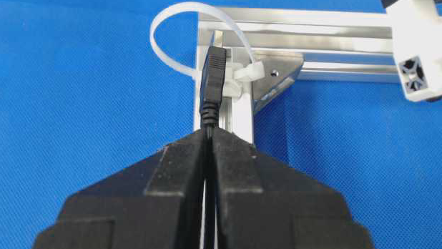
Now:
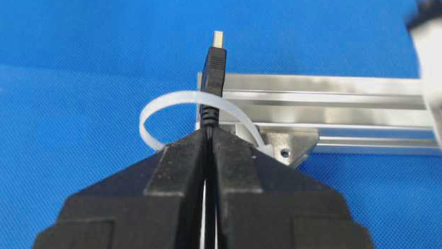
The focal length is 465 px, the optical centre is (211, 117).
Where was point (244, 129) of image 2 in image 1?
[239, 52]
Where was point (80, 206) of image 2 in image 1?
on the gripper
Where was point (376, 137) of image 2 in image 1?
[352, 63]
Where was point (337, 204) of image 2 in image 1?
on the gripper
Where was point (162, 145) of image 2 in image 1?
[171, 59]
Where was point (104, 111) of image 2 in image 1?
[115, 43]
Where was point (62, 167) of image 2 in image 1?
[80, 88]
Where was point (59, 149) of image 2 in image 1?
[76, 74]
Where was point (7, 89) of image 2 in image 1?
[28, 23]
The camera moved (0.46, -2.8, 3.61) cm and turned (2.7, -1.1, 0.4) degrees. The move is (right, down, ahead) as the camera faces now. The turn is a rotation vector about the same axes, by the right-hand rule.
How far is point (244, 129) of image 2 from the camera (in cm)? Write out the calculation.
Match in image 1: (239, 52)
Lens distortion: small
Without the rotation = (239, 52) rotated by (-2.7, 1.1, -0.4) degrees = (247, 74)
Disparity in y = 74 - 129 = -55 px
Pixels from centre = 74 - 117 = -43 px
Depth = (focal length × move down - pixels from centre × move ahead) / disparity = (465 × (-2.8) - (-43) × 3.61) / (-55) = (-1302 - (-155.23)) / (-55) = -1146.77 / (-55) = 20.9 cm
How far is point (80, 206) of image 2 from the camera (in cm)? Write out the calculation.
Match in image 1: it moves with the camera, so can't triangulate
Estimated depth ≈ 8.5 cm
